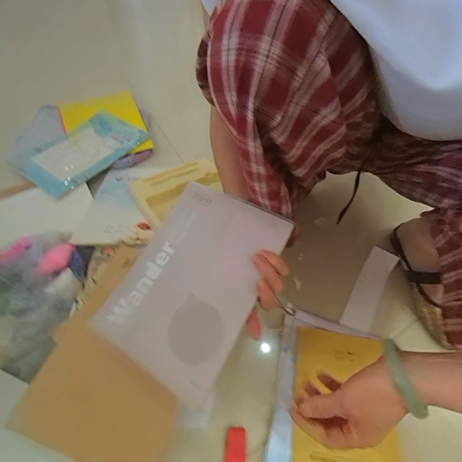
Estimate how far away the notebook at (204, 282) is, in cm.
34.8
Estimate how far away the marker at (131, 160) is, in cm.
64.2
